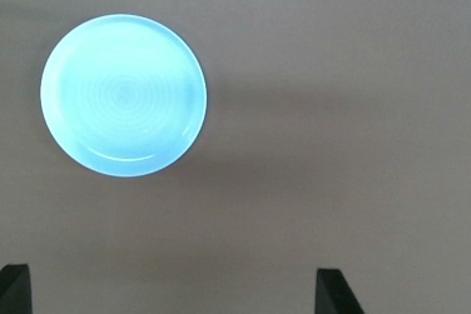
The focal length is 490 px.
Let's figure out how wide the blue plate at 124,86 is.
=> 18.7 centimetres
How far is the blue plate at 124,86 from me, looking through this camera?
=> 55.6 centimetres
